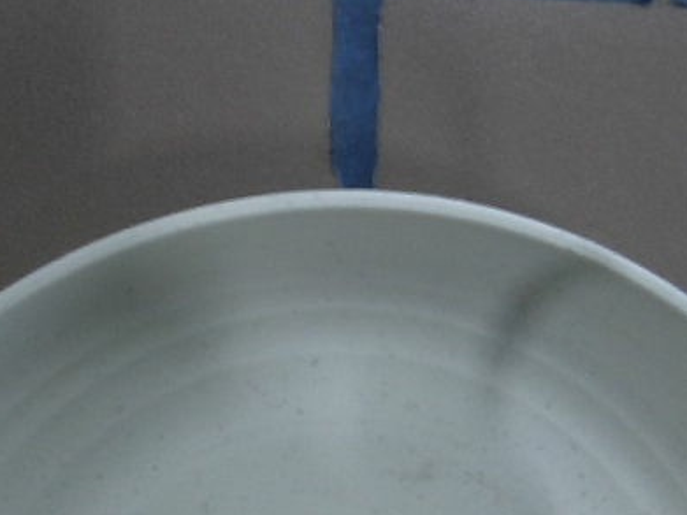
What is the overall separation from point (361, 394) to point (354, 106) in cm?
5.5

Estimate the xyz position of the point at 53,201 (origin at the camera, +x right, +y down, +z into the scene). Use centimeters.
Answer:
(-5.5, -1.1, 15.4)

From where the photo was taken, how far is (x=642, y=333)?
0.153m

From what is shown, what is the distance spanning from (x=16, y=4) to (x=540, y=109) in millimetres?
103

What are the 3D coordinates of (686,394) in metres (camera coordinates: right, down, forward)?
(0.064, 0.026, 0.154)

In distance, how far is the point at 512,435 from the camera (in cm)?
15.7

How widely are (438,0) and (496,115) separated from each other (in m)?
0.025

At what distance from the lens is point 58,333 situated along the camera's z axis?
140mm

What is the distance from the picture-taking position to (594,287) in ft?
0.492

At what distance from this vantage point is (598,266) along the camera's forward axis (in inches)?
5.86

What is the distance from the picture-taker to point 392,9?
16.2cm

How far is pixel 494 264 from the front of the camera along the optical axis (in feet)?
0.483

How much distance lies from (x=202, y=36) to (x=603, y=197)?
0.084 m

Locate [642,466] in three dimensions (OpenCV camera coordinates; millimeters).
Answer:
(57, 40, 158)

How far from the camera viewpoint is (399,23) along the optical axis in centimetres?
16.2

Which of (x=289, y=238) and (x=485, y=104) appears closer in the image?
(x=289, y=238)

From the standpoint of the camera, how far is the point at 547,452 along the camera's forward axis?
158mm

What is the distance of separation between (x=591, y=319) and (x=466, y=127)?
1.72 inches

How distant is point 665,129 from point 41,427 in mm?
133
